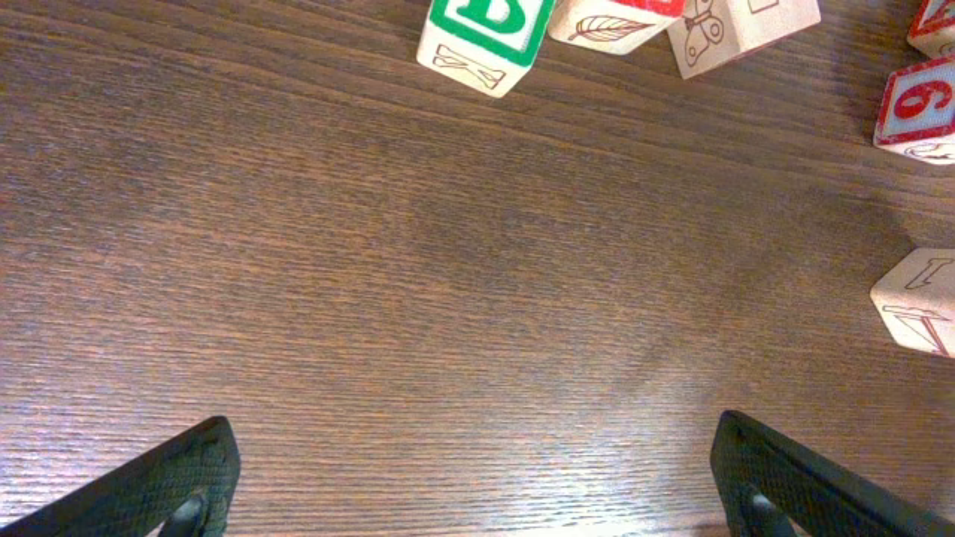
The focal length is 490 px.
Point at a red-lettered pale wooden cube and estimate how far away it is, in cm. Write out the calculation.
Location: (916, 112)
Edge pixels: (913, 66), (913, 157)
Size in the image = 157 − 66 = 91 px
True size ≈ 3.3 cm
Depth = focal length × true size / size in the image = 490 × 3.3 / 91 = 17.8 cm
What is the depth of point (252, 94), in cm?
14.2
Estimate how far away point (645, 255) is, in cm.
17.3
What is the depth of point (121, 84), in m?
0.135
